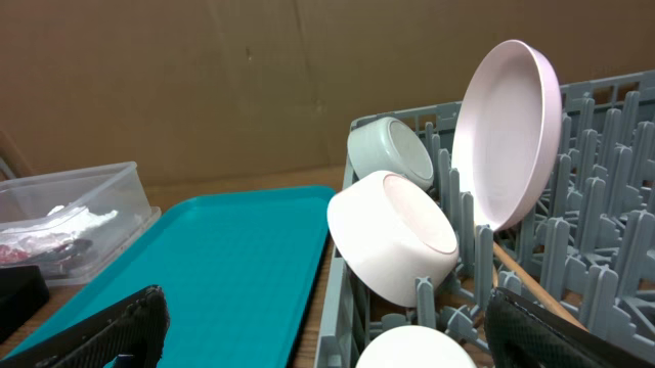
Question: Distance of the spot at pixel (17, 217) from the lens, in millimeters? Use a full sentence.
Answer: The range from the camera to the spot at pixel (17, 217) is 635 mm.

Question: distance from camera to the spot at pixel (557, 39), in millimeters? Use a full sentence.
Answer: The spot at pixel (557, 39) appears at a camera distance of 495 mm.

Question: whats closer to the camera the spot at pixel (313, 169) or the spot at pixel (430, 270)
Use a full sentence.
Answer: Of the spot at pixel (313, 169) and the spot at pixel (430, 270), the one in front from the camera's view is the spot at pixel (430, 270).

